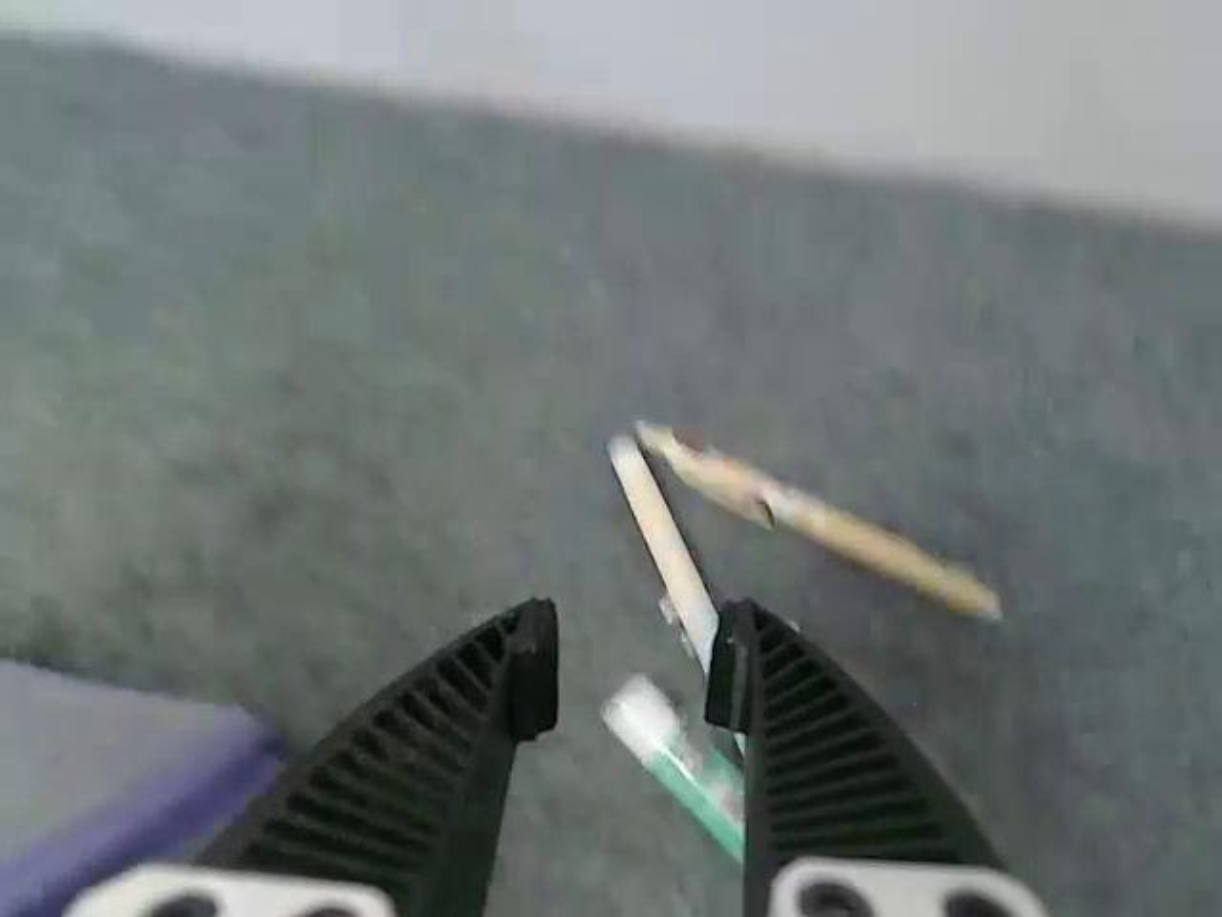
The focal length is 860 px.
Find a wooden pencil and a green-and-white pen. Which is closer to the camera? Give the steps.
Wooden pencil: at (820, 518), depth ~ 31.3 cm
Green-and-white pen: at (667, 749), depth ~ 27.3 cm
Depths: 27.3 < 31.3
Answer: green-and-white pen
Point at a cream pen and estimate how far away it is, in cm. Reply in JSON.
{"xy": [659, 526], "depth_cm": 29.8}
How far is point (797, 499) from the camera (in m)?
0.32
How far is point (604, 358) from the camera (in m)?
0.34
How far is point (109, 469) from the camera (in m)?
0.30
